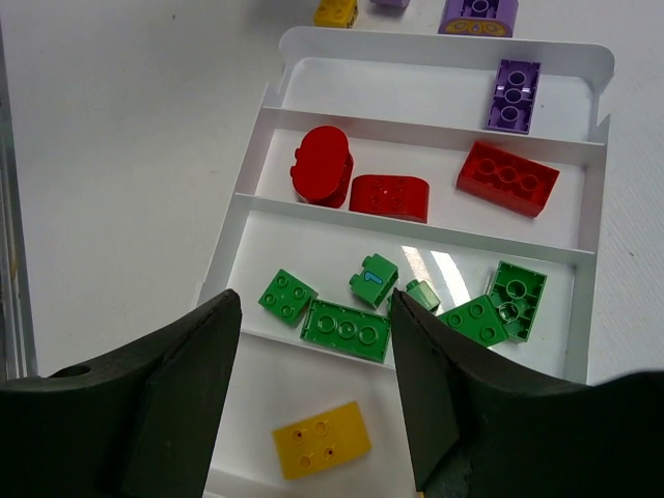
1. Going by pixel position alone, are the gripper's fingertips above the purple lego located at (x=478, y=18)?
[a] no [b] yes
a
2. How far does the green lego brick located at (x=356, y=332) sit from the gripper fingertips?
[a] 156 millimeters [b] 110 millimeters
a
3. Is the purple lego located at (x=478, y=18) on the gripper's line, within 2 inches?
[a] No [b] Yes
a
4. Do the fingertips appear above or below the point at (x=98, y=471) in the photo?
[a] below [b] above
b
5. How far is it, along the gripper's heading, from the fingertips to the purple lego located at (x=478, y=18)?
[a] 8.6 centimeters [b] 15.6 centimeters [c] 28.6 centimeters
c
